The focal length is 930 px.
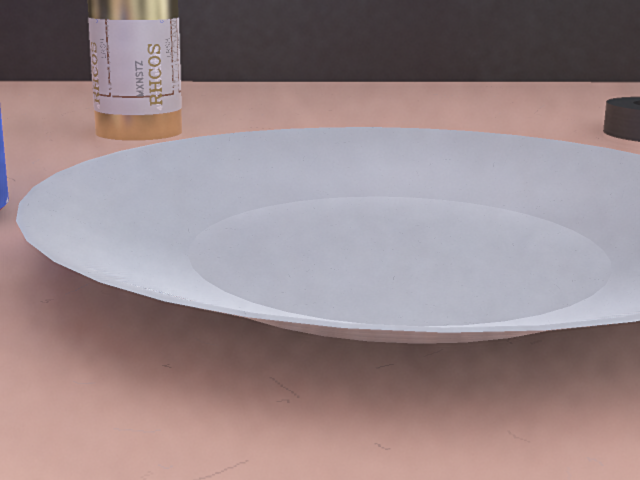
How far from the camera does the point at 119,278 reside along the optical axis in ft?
0.808

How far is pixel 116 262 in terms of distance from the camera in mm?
281

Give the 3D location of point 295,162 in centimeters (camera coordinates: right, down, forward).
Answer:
(-1.1, -3.5, 42.1)

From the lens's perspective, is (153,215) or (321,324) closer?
(321,324)

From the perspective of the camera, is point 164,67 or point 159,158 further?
point 164,67

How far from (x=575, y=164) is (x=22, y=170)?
0.875 ft

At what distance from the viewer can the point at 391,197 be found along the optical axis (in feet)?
1.322

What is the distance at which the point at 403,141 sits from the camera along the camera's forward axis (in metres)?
0.439

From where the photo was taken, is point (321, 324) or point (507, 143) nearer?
point (321, 324)

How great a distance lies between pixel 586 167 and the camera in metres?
0.398

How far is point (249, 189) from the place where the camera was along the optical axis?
396 mm

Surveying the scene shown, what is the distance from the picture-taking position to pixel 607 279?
0.993ft

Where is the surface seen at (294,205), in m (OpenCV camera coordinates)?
(-0.011, -0.014, 0.388)

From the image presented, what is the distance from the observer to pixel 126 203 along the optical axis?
34.9cm

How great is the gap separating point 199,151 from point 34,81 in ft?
1.418

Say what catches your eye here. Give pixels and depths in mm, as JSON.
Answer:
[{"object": "plate", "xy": [358, 230], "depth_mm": 354}]

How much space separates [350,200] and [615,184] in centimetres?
11.0

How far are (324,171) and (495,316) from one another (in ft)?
0.543
